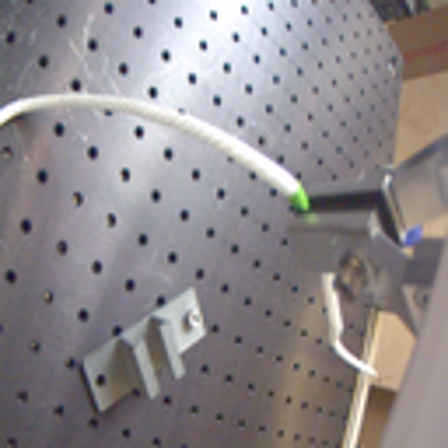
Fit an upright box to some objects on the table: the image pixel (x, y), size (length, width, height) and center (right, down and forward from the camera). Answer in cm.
metal bracket: [159, 341]; [9.0, 3.1, 2.9]; [-4.7, 6.4, 23.5] cm

